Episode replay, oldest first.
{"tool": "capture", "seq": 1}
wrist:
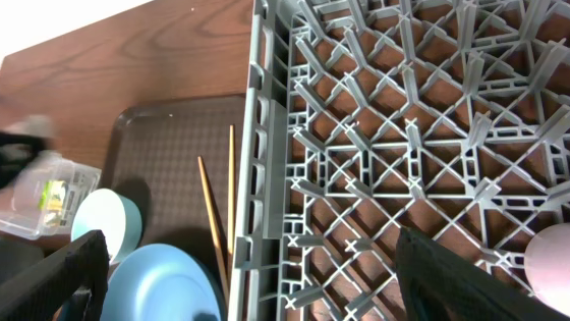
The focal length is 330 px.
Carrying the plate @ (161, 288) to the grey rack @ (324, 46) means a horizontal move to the right in the frame.
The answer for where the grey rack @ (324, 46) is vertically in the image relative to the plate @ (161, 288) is up.
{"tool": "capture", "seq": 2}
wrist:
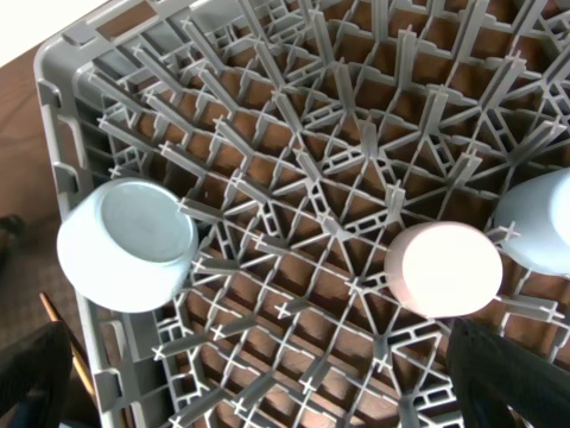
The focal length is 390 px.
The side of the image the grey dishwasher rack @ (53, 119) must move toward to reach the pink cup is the right.
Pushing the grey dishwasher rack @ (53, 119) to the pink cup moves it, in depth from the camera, closer
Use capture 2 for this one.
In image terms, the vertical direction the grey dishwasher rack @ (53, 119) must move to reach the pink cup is down.
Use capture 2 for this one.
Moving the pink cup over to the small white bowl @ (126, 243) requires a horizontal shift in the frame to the left.
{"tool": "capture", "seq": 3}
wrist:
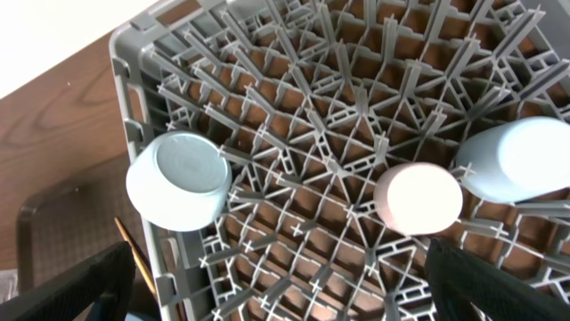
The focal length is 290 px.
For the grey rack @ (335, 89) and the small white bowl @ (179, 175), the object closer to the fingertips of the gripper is the small white bowl.
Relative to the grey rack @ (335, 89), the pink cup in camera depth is closer.
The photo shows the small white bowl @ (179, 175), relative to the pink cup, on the left.
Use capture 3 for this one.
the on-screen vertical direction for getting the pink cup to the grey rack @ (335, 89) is up
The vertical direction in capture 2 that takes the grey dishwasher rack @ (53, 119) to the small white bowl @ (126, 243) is down.
